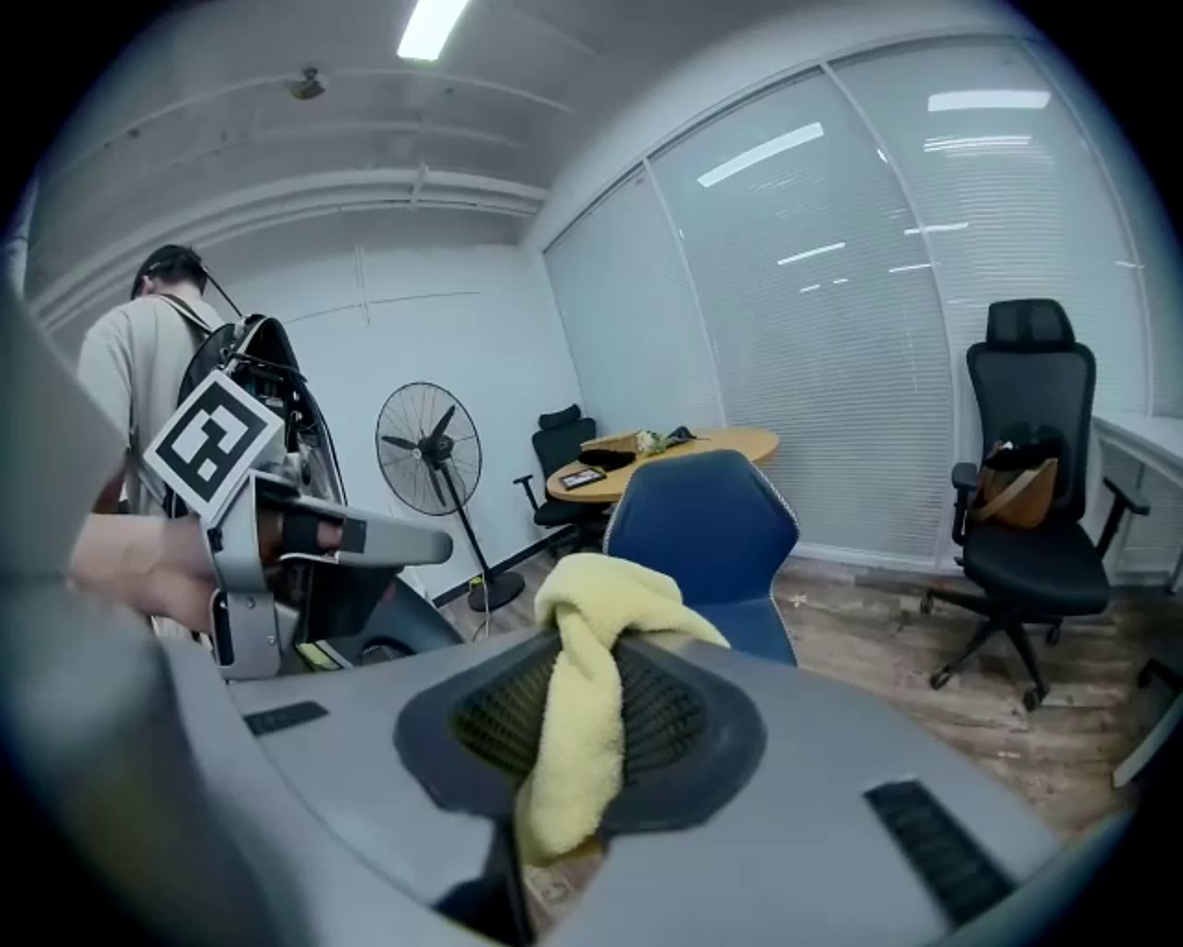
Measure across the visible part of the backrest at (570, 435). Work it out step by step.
Real size ≈ 49.4 cm
Opposite edges: (534, 449), (595, 427)
Apparent size = sqrt((595 - 534)^2 + (449 - 427)^2) = 65 px
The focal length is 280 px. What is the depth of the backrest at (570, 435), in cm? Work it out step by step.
Distance from the camera = focal length * real size / apparent size = 280 * 49.4 / 65 = 212.8 cm
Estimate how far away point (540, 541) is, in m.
2.204
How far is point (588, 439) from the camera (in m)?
2.072
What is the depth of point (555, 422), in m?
2.124
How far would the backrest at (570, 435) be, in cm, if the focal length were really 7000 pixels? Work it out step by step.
Distance from the camera = focal length * real size / apparent size = 7000 * 49.4 / 65 = 5320.0 cm
